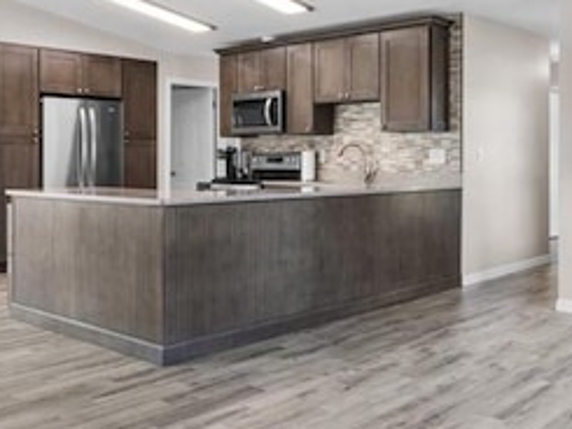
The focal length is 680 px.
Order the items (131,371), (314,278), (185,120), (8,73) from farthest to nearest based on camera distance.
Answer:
(185,120) → (8,73) → (314,278) → (131,371)

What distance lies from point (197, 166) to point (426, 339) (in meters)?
5.24

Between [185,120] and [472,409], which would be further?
[185,120]

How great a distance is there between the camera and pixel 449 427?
2.86 metres

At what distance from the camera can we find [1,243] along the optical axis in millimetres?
7086

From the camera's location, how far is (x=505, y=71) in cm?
627

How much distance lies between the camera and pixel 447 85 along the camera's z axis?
5.86m

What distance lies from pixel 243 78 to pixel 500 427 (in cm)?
530

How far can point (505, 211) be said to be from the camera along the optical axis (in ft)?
21.3

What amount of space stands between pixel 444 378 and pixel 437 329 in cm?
103

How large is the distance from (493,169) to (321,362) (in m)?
3.23

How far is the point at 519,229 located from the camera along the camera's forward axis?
22.0ft

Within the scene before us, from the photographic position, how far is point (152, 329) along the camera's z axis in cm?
391

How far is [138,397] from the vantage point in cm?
338

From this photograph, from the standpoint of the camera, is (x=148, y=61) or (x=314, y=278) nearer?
(x=314, y=278)

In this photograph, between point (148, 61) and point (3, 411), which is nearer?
point (3, 411)

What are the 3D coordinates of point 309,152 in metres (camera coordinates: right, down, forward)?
(0.27, -0.65, 7.02)

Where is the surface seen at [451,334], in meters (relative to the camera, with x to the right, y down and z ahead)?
(1.10, 0.78, 4.38)

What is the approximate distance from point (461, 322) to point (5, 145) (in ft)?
16.0

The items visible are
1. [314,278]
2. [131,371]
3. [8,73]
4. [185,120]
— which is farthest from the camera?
[185,120]

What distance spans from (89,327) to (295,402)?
165 cm

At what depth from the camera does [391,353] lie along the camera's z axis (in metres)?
4.00

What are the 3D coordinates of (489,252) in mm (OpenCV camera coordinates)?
(1962, 362, 6332)
